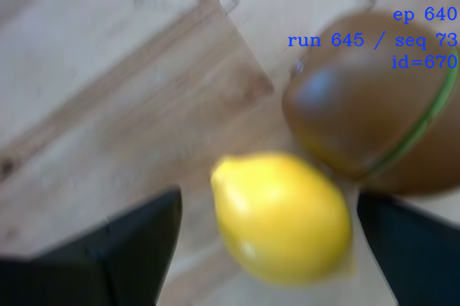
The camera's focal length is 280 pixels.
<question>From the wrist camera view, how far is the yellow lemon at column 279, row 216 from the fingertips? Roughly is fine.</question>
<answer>1 inch.</answer>
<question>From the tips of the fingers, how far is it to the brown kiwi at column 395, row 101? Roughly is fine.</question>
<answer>2 inches.</answer>
